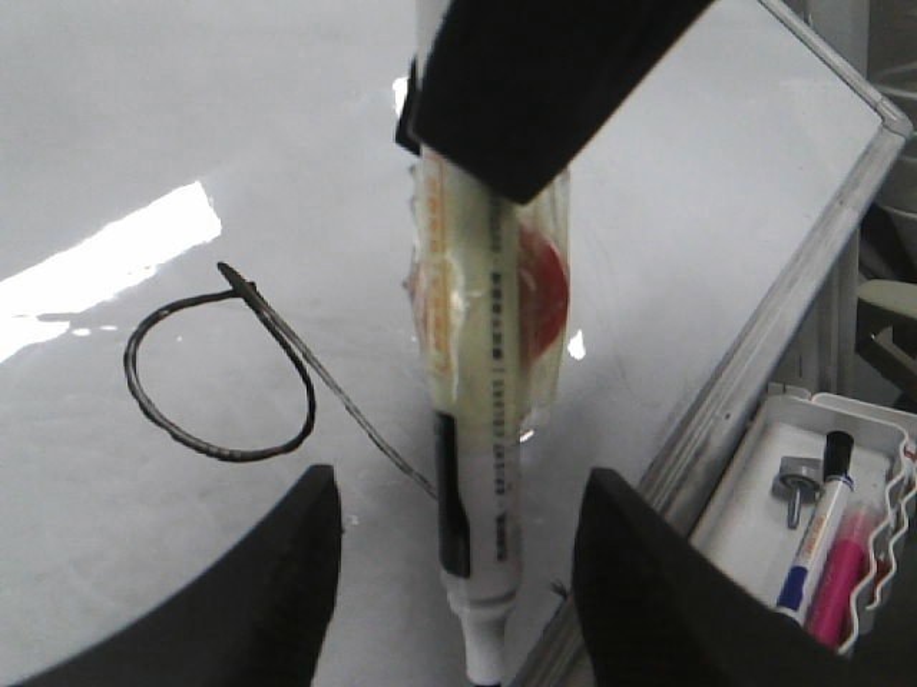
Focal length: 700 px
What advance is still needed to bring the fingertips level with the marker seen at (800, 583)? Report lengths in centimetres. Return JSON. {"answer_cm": 20.8}
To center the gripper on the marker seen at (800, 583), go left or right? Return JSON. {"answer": "right"}
